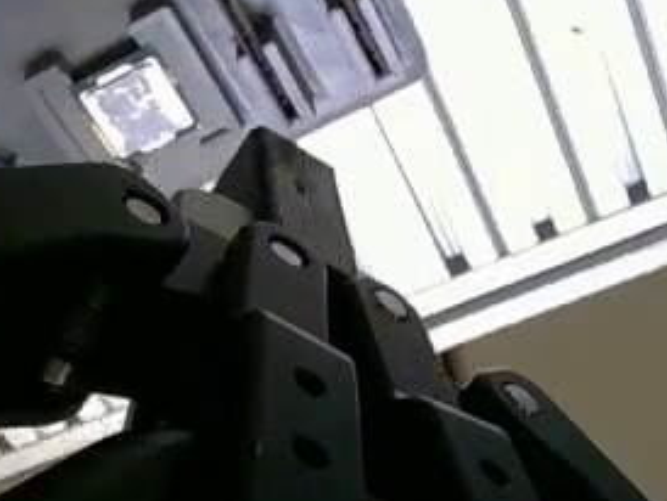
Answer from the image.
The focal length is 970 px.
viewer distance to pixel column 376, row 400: 10.8 centimeters
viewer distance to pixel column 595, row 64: 37.4 centimeters
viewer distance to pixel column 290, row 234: 12.5 centimeters
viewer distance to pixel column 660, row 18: 36.5 centimeters
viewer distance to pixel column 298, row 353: 9.5 centimeters
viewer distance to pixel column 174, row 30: 33.4 centimeters
